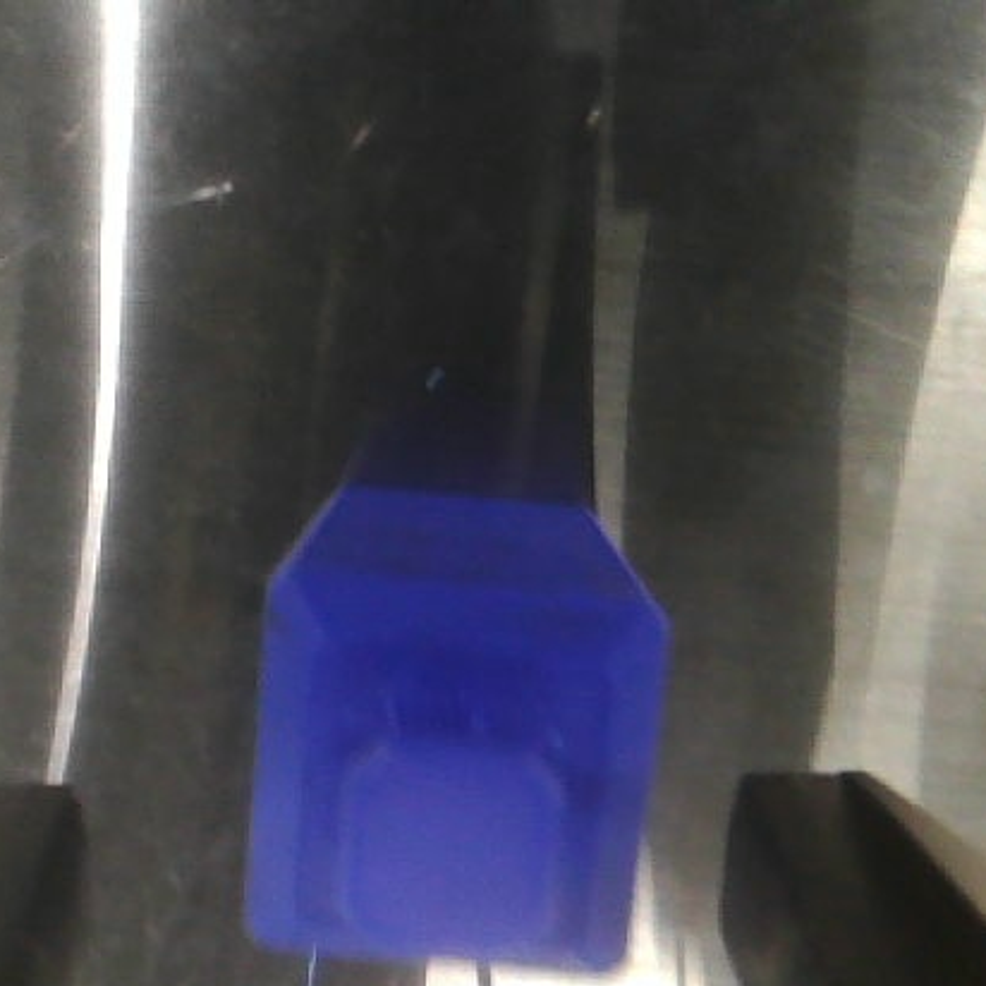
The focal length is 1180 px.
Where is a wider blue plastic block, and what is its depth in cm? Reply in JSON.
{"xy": [467, 644], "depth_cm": 12.4}
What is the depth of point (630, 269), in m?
0.192
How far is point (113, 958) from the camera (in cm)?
21.2
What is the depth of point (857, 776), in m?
0.106
